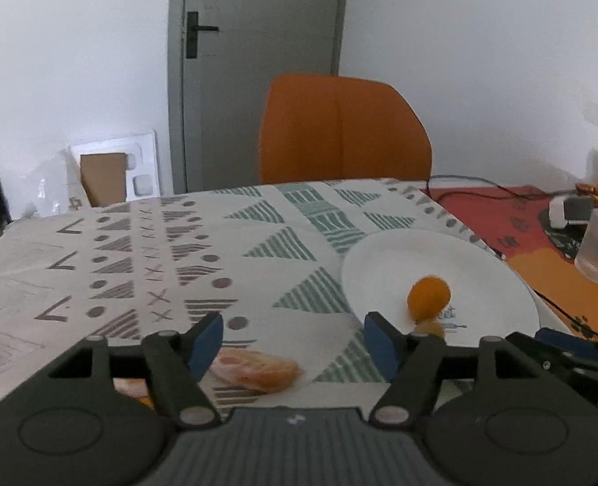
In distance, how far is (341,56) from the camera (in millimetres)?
1574

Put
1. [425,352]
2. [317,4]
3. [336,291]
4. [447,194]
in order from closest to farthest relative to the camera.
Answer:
[425,352], [336,291], [447,194], [317,4]

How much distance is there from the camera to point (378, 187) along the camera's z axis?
1.831ft

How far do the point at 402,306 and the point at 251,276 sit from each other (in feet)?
0.501

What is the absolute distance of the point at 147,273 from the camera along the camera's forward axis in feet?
1.038

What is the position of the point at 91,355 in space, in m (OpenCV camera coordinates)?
(-0.061, 0.033, 0.080)

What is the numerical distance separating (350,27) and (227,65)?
2.160 feet

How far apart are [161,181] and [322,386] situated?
160.5 cm

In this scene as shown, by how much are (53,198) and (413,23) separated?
5.638 feet

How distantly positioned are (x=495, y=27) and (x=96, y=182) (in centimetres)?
177.8

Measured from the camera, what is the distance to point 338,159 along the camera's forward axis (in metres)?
0.810

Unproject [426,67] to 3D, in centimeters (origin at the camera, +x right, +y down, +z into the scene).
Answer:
(48.1, -65.8, 105.7)

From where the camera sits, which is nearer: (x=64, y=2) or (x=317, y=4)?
(x=64, y=2)

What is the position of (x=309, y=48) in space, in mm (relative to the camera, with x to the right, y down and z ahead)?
(58, -1005, 1507)

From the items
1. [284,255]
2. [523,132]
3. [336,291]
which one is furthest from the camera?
[523,132]

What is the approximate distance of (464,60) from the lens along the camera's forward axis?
2.890 feet

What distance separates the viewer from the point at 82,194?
1.337 metres

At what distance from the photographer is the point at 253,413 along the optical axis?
60mm

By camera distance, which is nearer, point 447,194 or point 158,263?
point 158,263

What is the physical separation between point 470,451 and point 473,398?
17mm

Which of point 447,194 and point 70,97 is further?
point 70,97

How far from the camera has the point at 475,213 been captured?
1.735ft

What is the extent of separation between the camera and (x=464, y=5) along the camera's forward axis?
0.793m
